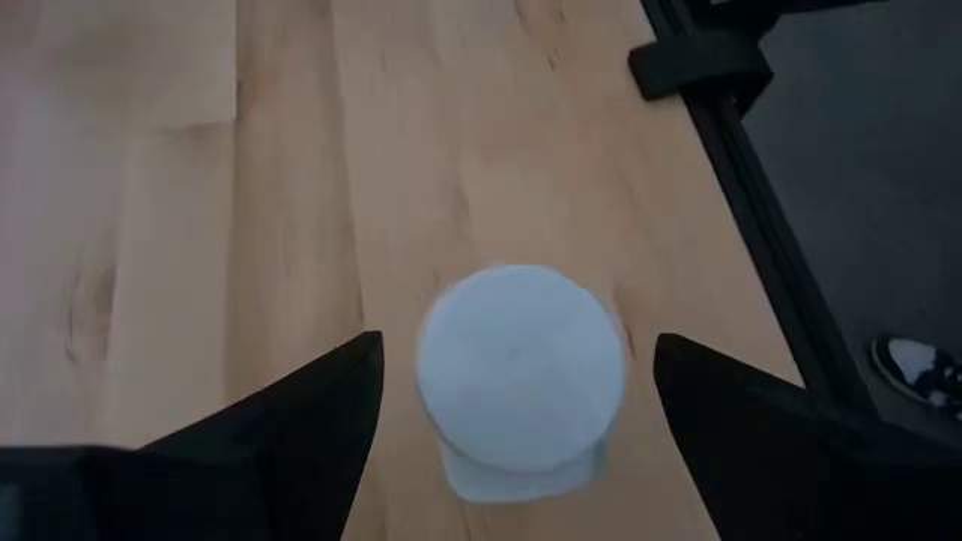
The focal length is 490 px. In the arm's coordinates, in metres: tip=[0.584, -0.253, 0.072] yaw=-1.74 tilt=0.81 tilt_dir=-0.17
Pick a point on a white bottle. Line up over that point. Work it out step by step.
White bottle: pixel (517, 368)
Spot straight below the gripper: (529, 359)
Gap right in the picture ~ -0.004 m
Gap up in the picture ~ -0.008 m
Picture right, in the arm's axes = (cos(yaw), sin(yaw)) = (cos(-1.74), sin(-1.74)) = (-0.168, -0.986)
Picture up, in the arm's axes = (-sin(yaw), cos(yaw)) = (0.986, -0.168)
Move = gap right * picture right + gap up * picture up = -0.004 * (-0.168, -0.986) + (-0.008) * (0.986, -0.168) = (-0.007, 0.005) m
Goal = tip + move = (0.584, -0.253) + (-0.007, 0.005) = (0.577, -0.248) m
Distance to move = sqrt((-0.007)**2 + 0.005**2) = 0.009 m
Lined up before moving (within 0.02 m)? 0.009 < 0.02, so yes
